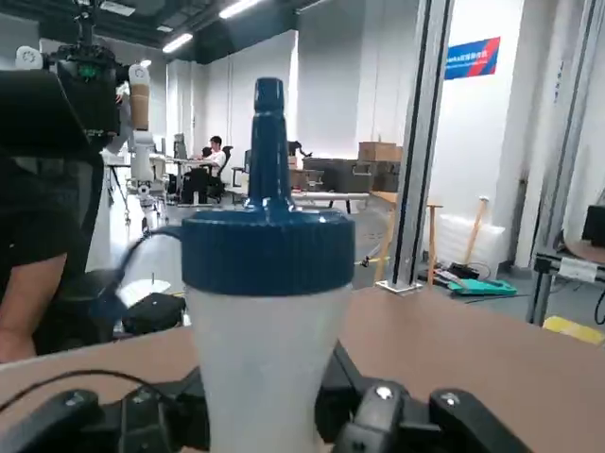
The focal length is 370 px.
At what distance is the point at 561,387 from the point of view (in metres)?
0.36

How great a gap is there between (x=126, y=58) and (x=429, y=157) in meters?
6.47

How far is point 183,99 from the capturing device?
610.2 centimetres

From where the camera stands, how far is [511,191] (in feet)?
10.91

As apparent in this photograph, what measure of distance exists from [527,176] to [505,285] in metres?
1.10

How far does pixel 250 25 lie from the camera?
5891 millimetres

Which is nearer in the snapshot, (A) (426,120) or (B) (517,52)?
(A) (426,120)

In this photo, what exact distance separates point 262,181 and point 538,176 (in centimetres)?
387.2

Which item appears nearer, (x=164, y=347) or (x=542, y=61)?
(x=164, y=347)

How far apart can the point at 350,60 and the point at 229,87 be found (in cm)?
235.3

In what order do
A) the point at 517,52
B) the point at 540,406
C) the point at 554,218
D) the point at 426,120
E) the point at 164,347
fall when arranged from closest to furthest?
the point at 540,406 → the point at 164,347 → the point at 426,120 → the point at 554,218 → the point at 517,52

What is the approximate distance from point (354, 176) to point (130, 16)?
5452 millimetres

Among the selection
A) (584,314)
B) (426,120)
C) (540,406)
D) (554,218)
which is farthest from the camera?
(584,314)

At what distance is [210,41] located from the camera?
6002mm

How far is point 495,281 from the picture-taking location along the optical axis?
309.7 centimetres

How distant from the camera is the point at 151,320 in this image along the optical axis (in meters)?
1.55

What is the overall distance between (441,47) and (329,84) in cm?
499.6

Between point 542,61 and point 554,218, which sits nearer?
point 554,218

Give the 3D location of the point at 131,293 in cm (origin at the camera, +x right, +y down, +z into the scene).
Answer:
(-104.2, 37.7, 218.6)

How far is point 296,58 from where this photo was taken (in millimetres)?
5727

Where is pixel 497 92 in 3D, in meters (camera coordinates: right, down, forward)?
(1.649, -1.182, 3.112)

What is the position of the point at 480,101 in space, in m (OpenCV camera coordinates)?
(1.557, -1.149, 3.227)

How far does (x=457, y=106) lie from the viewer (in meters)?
3.40
